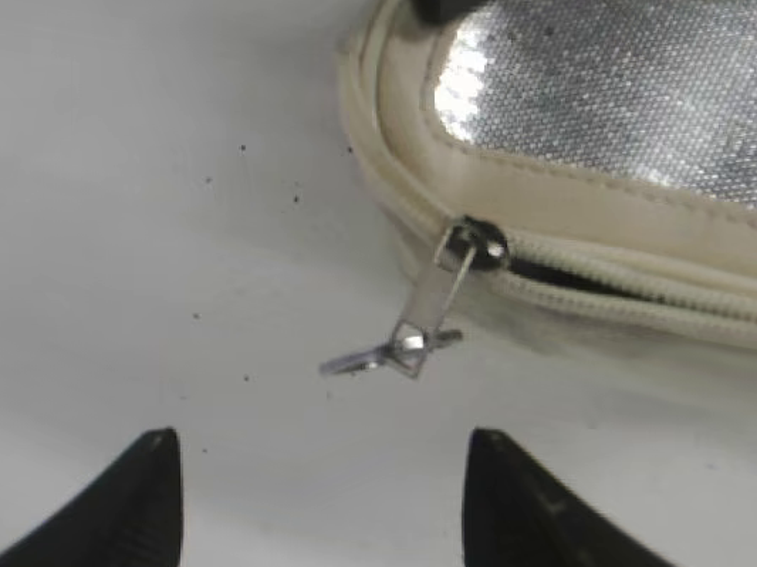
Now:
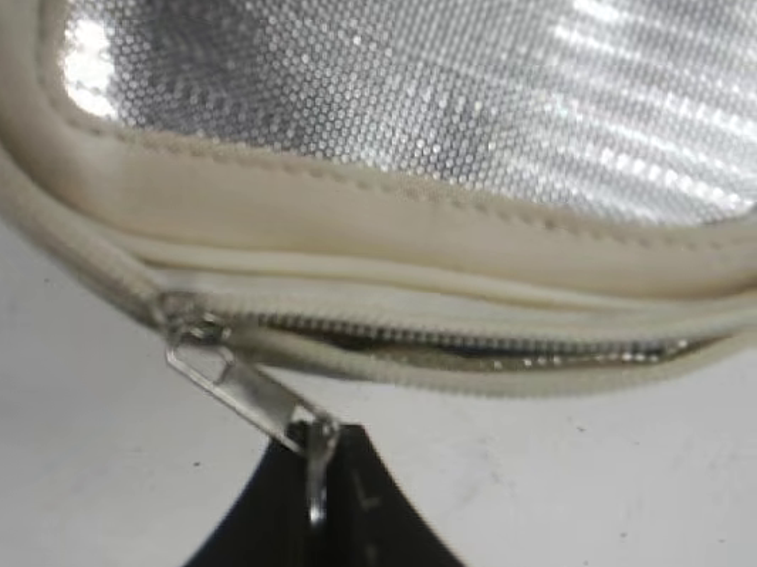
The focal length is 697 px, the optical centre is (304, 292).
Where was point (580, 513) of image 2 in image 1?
out of view
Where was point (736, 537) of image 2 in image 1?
out of view
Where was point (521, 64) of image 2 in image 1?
out of view
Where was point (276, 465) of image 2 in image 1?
on the gripper
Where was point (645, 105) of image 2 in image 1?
out of view
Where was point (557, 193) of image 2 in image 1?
out of view
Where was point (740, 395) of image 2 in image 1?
out of view
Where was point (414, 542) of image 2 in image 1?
on the gripper
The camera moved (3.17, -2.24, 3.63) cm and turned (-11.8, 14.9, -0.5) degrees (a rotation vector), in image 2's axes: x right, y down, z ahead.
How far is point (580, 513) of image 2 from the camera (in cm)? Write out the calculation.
Same point in image 1: out of view, so can't triangulate
Depth by eye ≈ 25.3 cm
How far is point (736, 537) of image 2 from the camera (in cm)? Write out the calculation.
Same point in image 1: out of view, so can't triangulate
Depth by eye ≈ 25.8 cm
